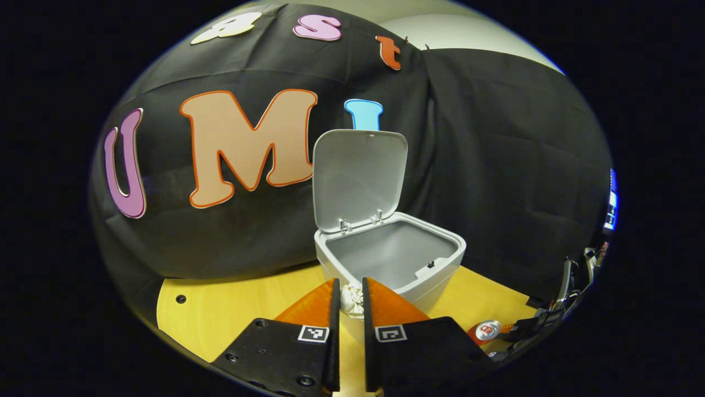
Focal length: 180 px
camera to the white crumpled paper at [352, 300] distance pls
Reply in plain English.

Seen from the camera, the white crumpled paper at [352, 300] lies at a depth of 11.2 cm.

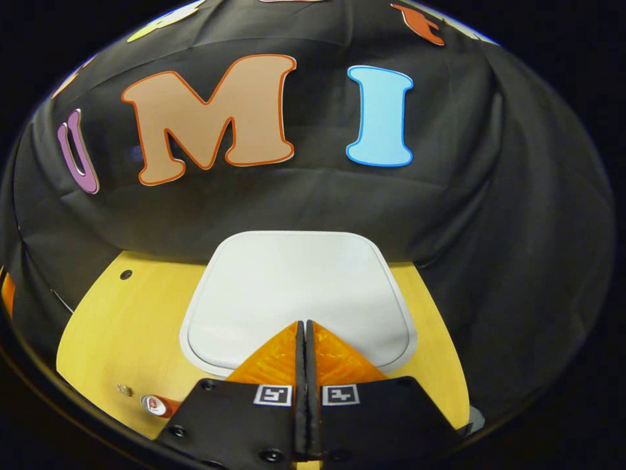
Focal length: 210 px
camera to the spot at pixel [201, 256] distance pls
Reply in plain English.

Seen from the camera, the spot at pixel [201, 256] lies at a depth of 53.5 cm.

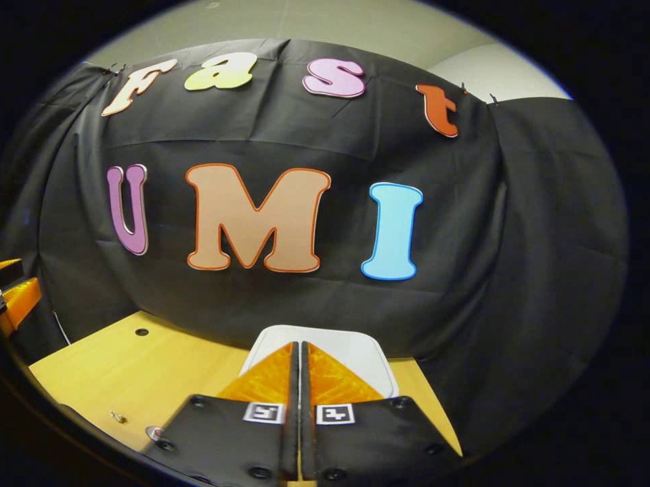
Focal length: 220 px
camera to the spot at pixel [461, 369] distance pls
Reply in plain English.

Seen from the camera, the spot at pixel [461, 369] lies at a depth of 63.3 cm.

